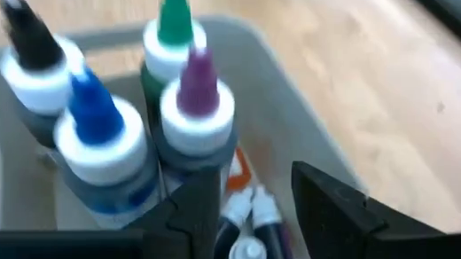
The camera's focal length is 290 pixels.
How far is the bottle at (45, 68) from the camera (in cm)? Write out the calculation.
Real size ≈ 2.5 cm
Opposite edges: (0, 69), (72, 68)
Size in the image = √((72 − 0)² + (69 − 68)²) = 72 px
Distance from the camera = focal length × real size / size in the image = 290 × 2.5 / 72 = 10.1 cm
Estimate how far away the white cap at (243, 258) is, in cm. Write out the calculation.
Real size ≈ 2.0 cm
Opposite edges: (228, 258), (266, 258)
Size in the image = 266 − 228 = 38 px
Distance from the camera = focal length × real size / size in the image = 290 × 2.0 / 38 = 15.3 cm
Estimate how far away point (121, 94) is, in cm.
18.3
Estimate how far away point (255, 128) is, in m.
0.19
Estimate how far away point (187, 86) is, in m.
0.10
